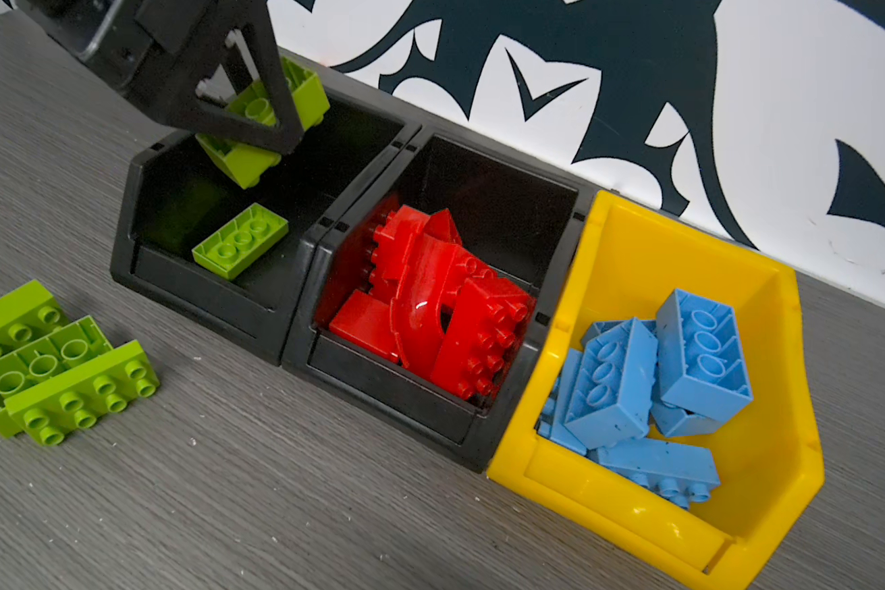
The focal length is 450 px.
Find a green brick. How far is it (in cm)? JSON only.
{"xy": [24, 314], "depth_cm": 24.9}
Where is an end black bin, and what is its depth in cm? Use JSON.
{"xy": [519, 210], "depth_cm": 30.5}
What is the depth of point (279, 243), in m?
0.336
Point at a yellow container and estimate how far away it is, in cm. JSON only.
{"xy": [640, 255], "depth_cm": 28.4}
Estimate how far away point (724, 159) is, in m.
0.404
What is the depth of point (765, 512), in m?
0.189
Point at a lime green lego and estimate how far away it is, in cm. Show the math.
Position in the image: (87, 393)
Endpoints: (70, 369), (95, 423)
Size in the image = sqrt((95 - 70)**2 + (423 - 369)**2) = 60 px
Physical size ~ 3.1 cm
Distance from the camera = focal length * physical size / size in the image = 450 * 3.1 / 60 = 23.2 cm
